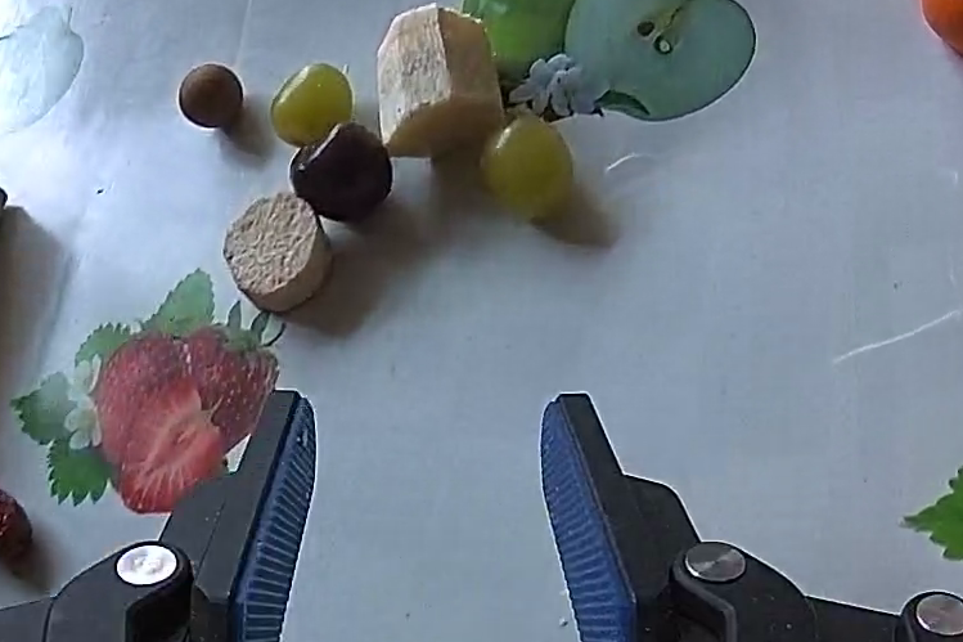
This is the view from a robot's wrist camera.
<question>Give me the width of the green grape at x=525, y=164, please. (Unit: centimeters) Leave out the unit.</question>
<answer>2.5</answer>
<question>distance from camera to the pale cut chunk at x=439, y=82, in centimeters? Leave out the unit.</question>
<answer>20.6</answer>
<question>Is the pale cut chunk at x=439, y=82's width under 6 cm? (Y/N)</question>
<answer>Y.</answer>
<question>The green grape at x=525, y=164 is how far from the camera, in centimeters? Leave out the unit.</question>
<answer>20.1</answer>
